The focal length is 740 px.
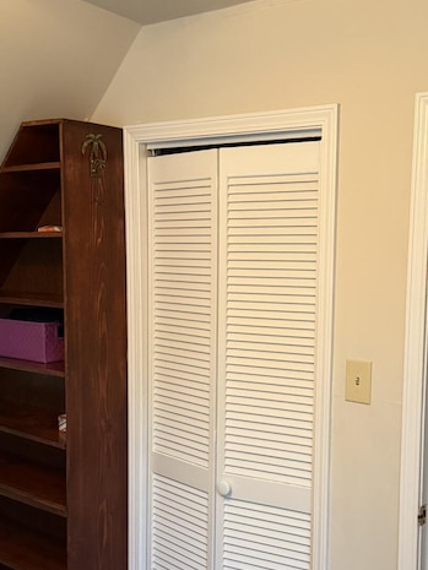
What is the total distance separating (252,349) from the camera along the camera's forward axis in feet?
7.92

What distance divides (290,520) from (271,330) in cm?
62

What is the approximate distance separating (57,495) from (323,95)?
1742mm

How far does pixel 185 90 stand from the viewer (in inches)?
102

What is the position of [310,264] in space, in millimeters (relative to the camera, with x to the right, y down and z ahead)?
(295, -63, 2257)

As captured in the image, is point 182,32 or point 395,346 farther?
point 182,32

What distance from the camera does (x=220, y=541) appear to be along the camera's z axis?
2.51 metres

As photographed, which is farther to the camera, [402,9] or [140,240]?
[140,240]

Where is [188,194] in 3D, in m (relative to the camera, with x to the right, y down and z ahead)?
(-0.08, -0.31, 2.59)

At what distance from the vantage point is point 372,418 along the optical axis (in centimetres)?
210

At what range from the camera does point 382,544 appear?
6.86ft

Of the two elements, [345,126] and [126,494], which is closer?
[345,126]

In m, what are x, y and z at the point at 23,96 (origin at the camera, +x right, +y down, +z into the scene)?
(-0.65, -0.65, 2.72)

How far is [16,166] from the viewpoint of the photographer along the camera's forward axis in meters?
2.89

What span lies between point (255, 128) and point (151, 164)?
0.52 m

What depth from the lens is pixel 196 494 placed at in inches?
103

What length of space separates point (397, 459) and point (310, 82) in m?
1.13

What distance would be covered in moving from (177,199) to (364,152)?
30.4 inches

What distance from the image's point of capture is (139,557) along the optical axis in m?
2.82

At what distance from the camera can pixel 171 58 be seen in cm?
263

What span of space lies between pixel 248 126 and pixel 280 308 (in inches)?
22.8
